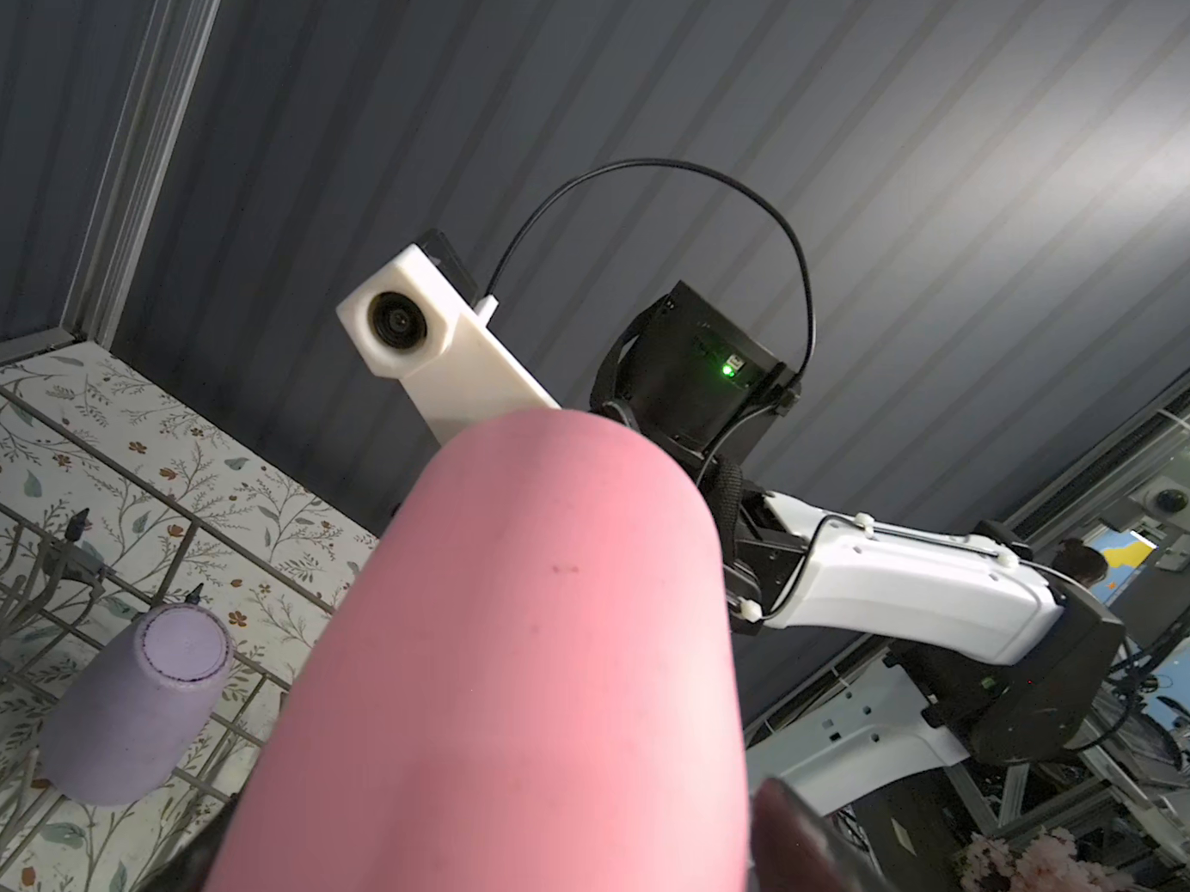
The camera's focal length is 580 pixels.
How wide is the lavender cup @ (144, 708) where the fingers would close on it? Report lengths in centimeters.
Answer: 7.1 centimeters
